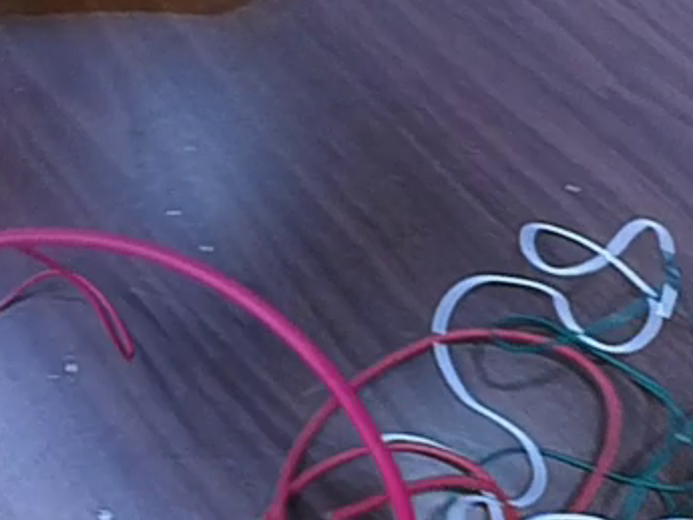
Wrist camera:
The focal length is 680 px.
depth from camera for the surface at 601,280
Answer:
25.0 cm.
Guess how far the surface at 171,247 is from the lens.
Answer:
26.8 cm.
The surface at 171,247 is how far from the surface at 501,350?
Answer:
13.4 cm.
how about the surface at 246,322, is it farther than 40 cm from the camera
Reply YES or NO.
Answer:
NO.
